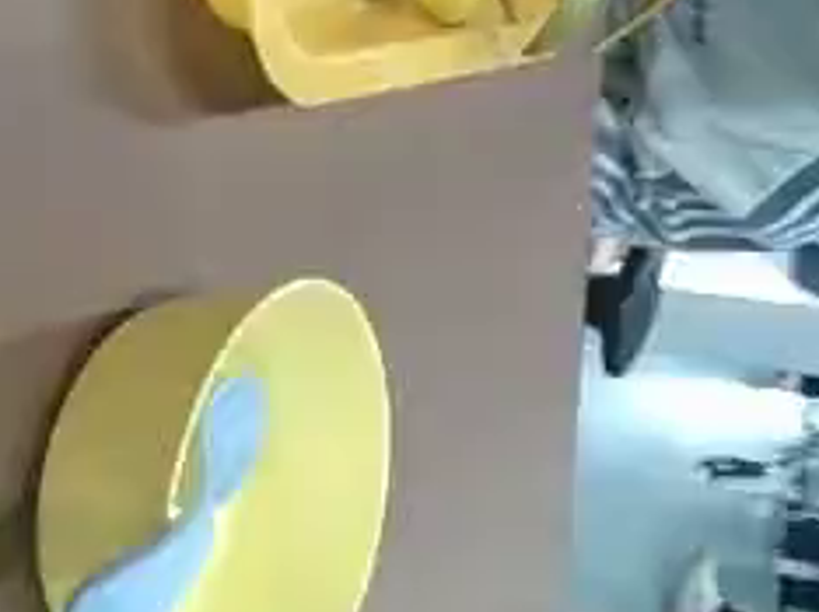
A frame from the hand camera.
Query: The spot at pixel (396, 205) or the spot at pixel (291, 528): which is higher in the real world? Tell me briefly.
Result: The spot at pixel (291, 528) is higher.
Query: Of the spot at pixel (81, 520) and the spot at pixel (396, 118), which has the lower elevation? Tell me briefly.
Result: The spot at pixel (396, 118) is lower.
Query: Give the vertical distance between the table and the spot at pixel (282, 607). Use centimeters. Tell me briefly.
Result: Its height is 3.3 centimetres.
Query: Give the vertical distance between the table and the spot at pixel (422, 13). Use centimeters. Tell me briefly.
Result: Its height is 1.9 centimetres.
